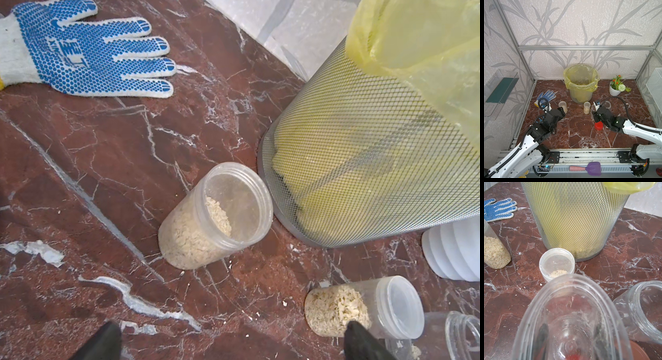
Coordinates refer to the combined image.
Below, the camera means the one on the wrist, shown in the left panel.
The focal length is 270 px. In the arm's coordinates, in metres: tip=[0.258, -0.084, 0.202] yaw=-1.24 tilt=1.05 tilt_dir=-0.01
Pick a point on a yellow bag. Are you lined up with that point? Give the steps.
Yellow bag: at (476, 50)
Where the gripper would land, going straight down: (129, 338)
Gap right in the image: about 0.119 m
Gap up in the image: about 0.137 m
Image right, in the arm's axes = (cos(yaw), sin(yaw)) = (cos(-1.24), sin(-1.24)) = (0.325, -0.946)
Image up, in the arm's axes = (-sin(yaw), cos(yaw)) = (0.946, 0.325)
Move = gap right * image right + gap up * image up = 0.119 * (0.325, -0.946) + 0.137 * (0.946, 0.325) = (0.168, -0.068) m
New position = tip + move = (0.258, -0.084) + (0.168, -0.068) = (0.426, -0.152) m
Length of the move = sqrt(0.168^2 + (-0.068)^2) = 0.181 m
Lined up (within 0.02 m)? 0.181 >= 0.02, so no
